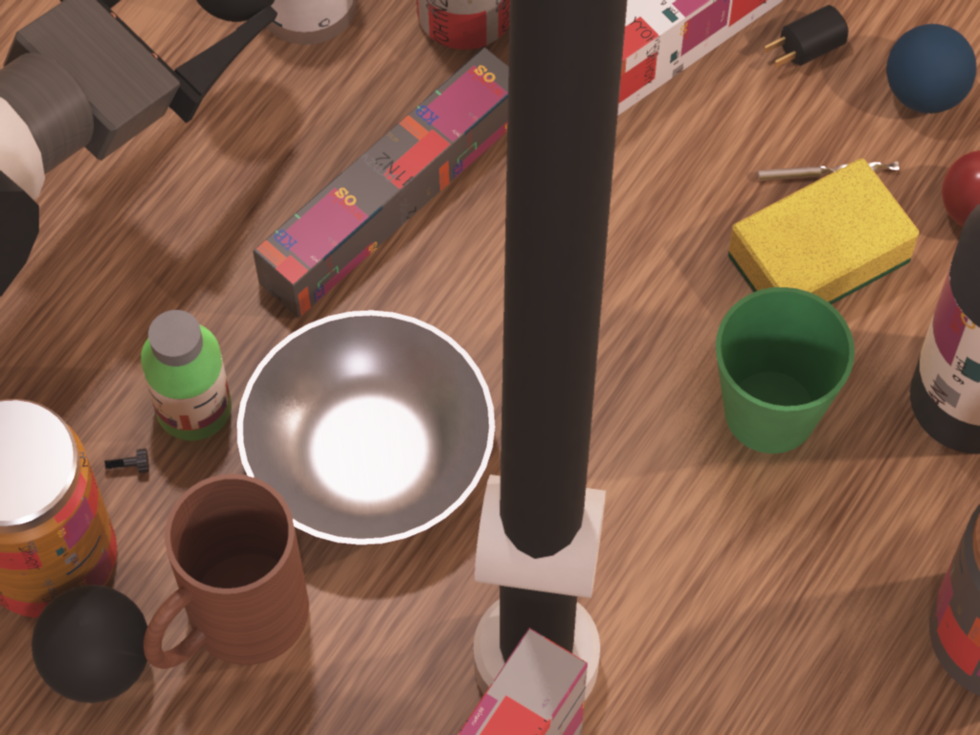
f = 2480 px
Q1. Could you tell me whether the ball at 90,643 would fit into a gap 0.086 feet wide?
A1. no

